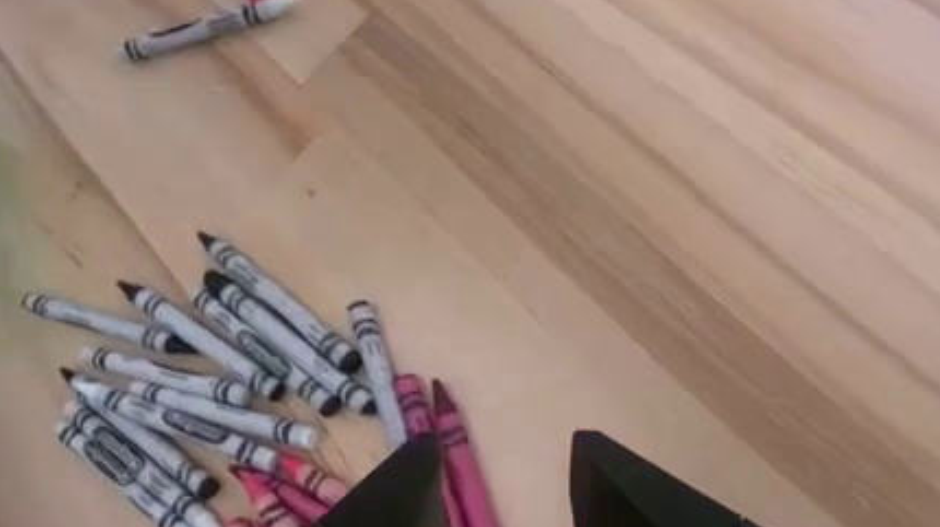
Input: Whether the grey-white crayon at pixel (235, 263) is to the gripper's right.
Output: No
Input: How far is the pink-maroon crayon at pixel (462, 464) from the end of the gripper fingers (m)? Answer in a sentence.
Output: The gap from the gripper tips to the pink-maroon crayon at pixel (462, 464) is around 0.130 meters.
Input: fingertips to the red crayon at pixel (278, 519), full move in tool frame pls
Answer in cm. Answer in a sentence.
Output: Shift 6.8 centimeters to the left, 8.8 centimeters down and 10.9 centimeters forward.
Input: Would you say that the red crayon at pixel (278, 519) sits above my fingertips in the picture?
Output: No.
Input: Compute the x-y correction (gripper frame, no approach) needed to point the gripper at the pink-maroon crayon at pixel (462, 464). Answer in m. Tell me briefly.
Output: Go 0.005 meters to the left and 0.068 meters down.
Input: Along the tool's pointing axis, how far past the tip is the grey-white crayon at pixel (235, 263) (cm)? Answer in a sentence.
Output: Looking down the gripper's axis, the fingertips are behind the grey-white crayon at pixel (235, 263) by 17.6 centimeters.
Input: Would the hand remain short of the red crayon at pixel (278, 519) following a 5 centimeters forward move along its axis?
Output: Yes
